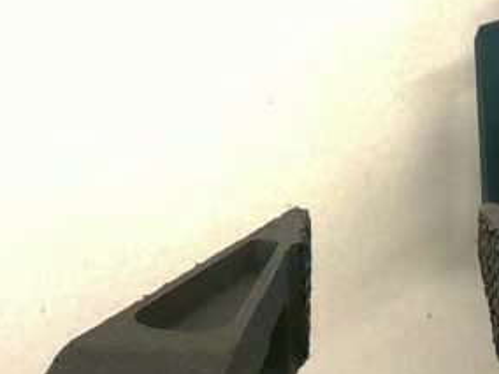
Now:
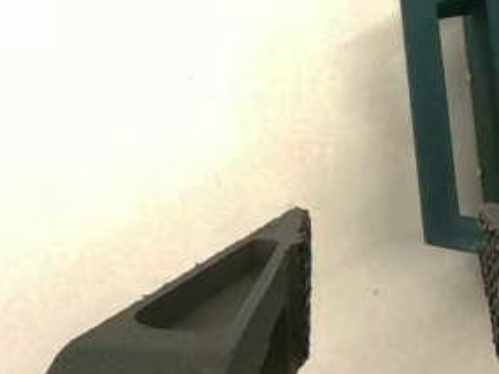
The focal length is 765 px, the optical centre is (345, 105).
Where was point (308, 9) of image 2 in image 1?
[382, 47]
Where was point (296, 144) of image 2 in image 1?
[363, 171]
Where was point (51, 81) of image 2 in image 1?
[141, 96]
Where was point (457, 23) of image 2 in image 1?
out of view
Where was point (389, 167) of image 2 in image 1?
[449, 199]
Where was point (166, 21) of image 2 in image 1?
[250, 49]
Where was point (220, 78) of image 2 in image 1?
[297, 104]
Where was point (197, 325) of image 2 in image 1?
on the gripper
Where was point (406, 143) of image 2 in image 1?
[466, 177]
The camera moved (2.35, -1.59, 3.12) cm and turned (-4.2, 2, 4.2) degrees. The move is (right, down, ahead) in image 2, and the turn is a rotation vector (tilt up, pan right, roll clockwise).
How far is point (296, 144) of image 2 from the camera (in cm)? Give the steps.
Match in image 1: (363, 171)
Lens distortion: small
With the camera's turn undone = (363, 171) rotated by (4.2, -2, -4.2) degrees = (339, 114)
Parallax in x = 339 − 296 = 43 px
Pixels from centre = 339 − 345 = -6 px
Depth = (focal length × move right − pixels from centre × move ahead) / parallax = (765 × 2.35 − (-6) × 3.12) / 43 = (1797.75 − (-18.72)) / 43 = 1816.47 / 43 = 42.2 cm
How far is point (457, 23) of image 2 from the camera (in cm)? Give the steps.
Match in image 1: out of view, so can't triangulate
Depth ≈ 42.4 cm
